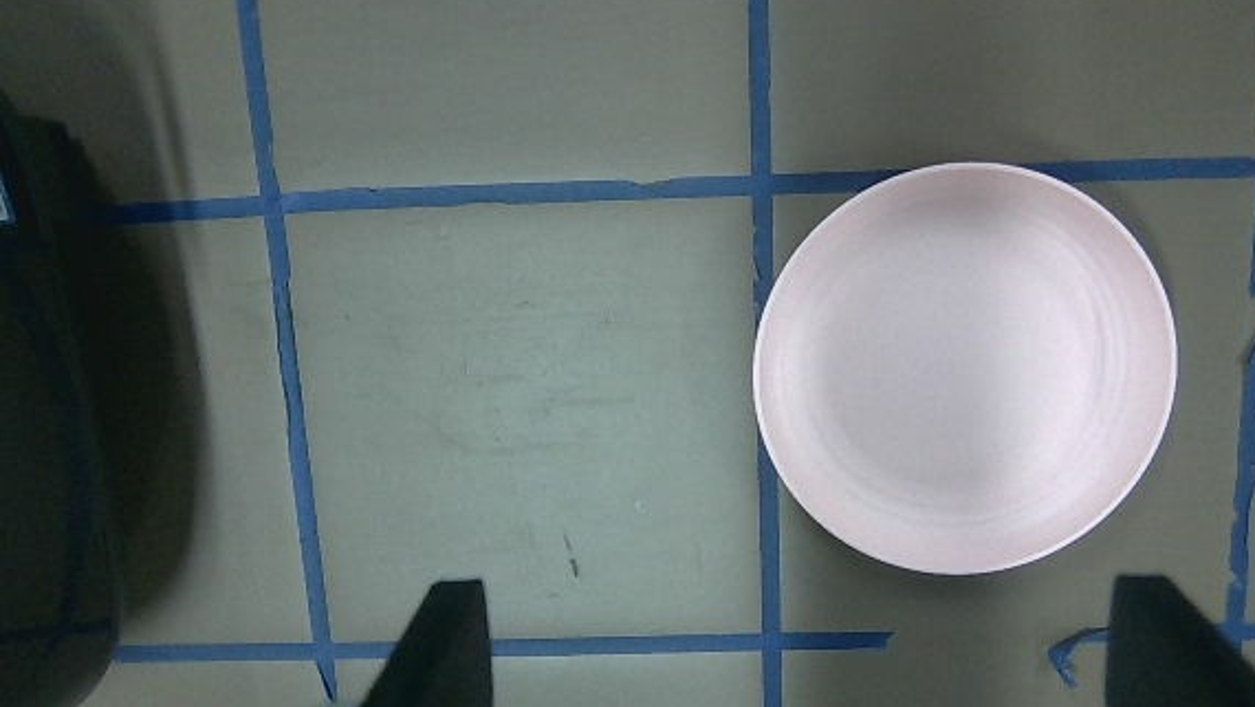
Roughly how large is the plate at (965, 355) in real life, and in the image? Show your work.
Real size ≈ 20.0 cm
Edge pixels: (815, 518), (1114, 219)
Apparent size = √((1114 − 815)² + (518 − 219)²) = 423 px
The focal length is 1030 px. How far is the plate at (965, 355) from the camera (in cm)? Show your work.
Distance = focal length × real size / apparent size = 1030 × 20.0 / 423 = 48.7 cm
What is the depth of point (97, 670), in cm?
49.3
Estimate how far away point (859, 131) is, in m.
0.490
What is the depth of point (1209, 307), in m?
0.502
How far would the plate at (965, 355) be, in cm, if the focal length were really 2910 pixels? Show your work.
Distance = focal length × real size / apparent size = 2910 × 20.0 / 423 = 137.6 cm
